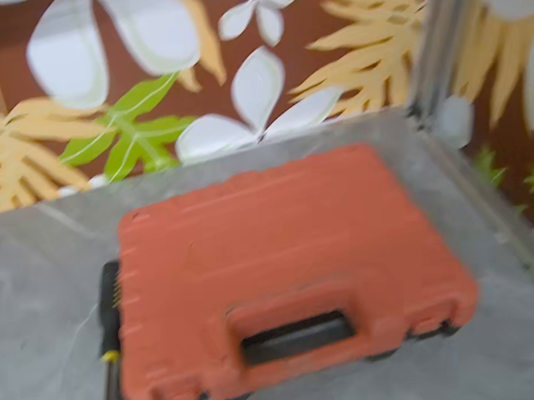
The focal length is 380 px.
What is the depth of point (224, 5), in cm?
41.8
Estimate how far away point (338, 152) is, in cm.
38.1
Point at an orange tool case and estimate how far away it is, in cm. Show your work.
Position in the image: (295, 258)
Endpoints: (121, 321), (433, 228)
Size in pixels = √((433 - 121)² + (321 - 228)²) = 326 px
Actual size ≈ 26.0 cm
Depth = focal length × actual size / size in pixels = 380 × 26.0 / 326 = 30.3 cm
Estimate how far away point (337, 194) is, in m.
0.35
